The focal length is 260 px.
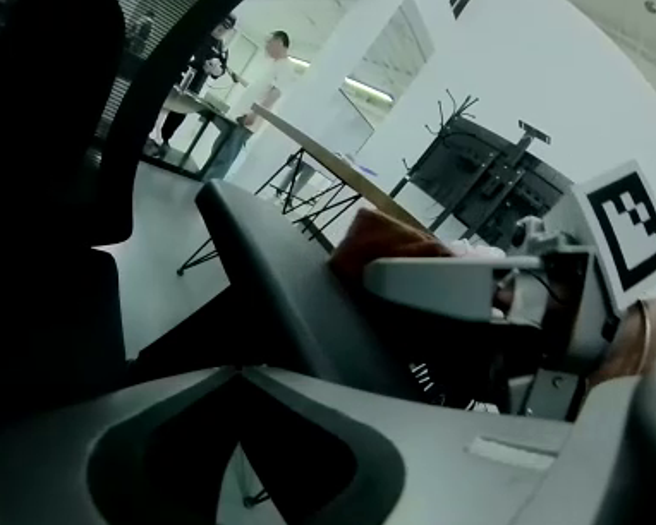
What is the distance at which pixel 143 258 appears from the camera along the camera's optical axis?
85.8 cm

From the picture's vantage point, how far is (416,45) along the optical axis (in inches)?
95.09

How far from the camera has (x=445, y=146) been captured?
185.8 centimetres

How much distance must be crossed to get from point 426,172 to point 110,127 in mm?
2035

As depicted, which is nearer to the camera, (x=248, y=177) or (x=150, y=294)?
(x=150, y=294)

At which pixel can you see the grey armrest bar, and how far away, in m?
[284, 282], 0.128 m

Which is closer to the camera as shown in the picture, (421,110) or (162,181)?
(162,181)

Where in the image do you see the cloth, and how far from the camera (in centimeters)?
[394,249], 16.7 centimeters

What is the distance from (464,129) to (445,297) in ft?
7.172

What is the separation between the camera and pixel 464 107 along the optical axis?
169.9cm

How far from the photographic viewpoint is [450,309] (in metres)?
0.138

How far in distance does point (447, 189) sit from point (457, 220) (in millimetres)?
222

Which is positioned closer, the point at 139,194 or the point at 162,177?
the point at 139,194

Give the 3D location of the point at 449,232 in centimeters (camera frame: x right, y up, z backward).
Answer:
(86.2, 19.9, -187.5)

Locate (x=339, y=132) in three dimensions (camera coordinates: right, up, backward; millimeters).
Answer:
(189, 1484, -2870)

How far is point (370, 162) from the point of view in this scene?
251.5 centimetres

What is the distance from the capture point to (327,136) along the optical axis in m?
2.806

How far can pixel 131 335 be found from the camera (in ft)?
2.027

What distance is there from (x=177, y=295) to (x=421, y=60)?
3.592 metres
